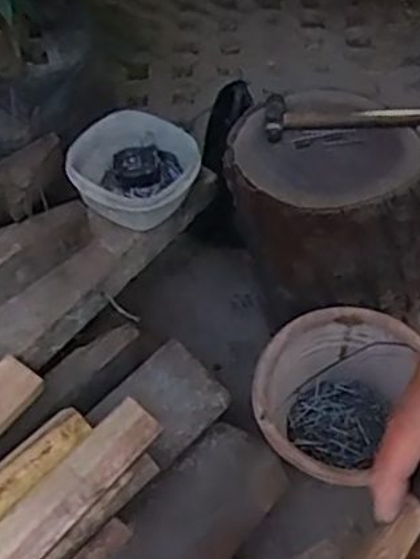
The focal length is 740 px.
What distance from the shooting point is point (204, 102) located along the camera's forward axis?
1.715 metres

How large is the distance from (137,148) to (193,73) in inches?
28.39

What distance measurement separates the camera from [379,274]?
1014 mm

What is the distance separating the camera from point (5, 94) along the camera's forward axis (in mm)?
1312

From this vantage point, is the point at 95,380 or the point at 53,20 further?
the point at 53,20

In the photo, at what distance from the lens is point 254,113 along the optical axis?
105.0 centimetres

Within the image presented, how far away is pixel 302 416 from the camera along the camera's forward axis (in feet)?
3.551

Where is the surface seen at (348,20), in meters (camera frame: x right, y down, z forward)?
(0.360, -0.669, 1.906)

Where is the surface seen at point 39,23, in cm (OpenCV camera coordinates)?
(-29.8, -45.2, 135.4)

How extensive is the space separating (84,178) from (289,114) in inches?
11.49

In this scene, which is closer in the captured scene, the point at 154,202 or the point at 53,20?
the point at 154,202

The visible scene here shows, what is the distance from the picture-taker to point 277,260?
1.025 m

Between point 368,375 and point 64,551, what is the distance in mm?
526

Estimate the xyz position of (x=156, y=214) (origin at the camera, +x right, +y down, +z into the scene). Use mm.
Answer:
(-73, -90, 1044)

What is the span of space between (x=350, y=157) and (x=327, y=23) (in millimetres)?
1046

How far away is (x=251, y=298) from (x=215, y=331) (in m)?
0.095

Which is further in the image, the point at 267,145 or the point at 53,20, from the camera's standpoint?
the point at 53,20

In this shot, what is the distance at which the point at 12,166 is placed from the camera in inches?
46.96

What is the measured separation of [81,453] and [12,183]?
0.531 meters

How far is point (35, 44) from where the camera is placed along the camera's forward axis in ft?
4.428

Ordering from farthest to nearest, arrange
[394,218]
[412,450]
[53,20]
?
[53,20] → [394,218] → [412,450]

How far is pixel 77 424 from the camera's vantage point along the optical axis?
2.788 ft

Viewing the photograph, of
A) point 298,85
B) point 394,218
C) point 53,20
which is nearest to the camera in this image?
point 394,218
